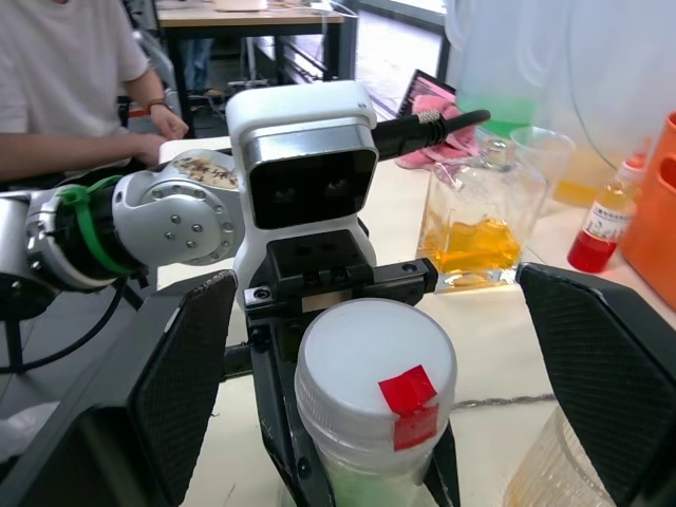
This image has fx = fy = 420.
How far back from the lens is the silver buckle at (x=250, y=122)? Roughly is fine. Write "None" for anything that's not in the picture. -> None
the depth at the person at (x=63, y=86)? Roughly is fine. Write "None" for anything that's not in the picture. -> It's roughly 87 cm from the lens.
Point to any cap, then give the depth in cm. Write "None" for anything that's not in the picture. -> (x=375, y=364), 10 cm
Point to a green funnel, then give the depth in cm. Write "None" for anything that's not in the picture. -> None
